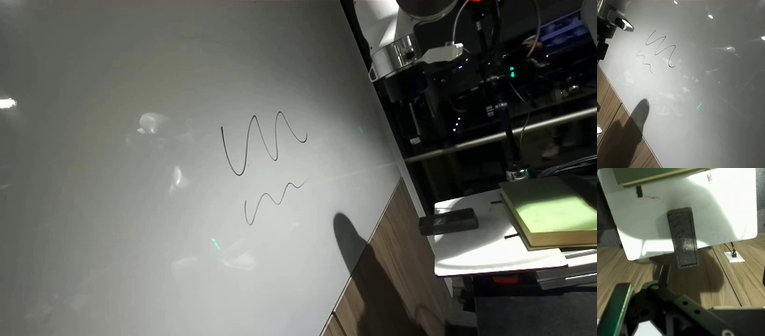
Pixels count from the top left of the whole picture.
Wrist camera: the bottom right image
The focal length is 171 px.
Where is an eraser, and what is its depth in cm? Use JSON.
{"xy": [682, 238], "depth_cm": 34.5}
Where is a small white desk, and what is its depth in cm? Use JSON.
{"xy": [641, 219], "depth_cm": 36.4}
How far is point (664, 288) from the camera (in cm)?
11.3
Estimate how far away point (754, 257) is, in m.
0.99
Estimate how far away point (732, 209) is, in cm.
35.6
